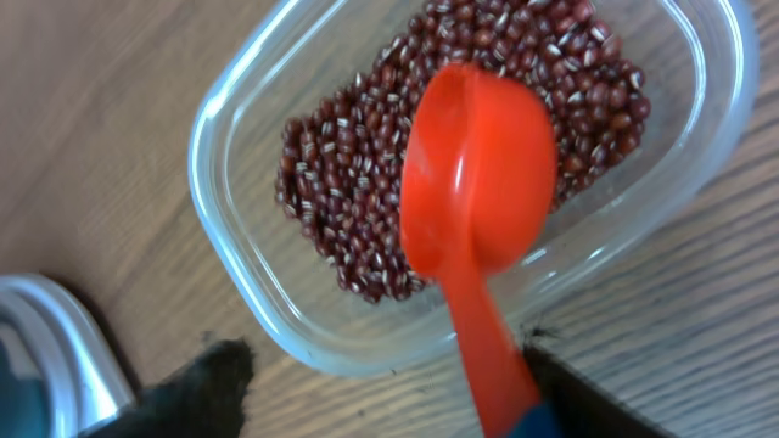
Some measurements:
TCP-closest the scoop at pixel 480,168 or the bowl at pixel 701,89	scoop
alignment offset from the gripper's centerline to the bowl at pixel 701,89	right: 4.7 inches, up: 2.1 inches
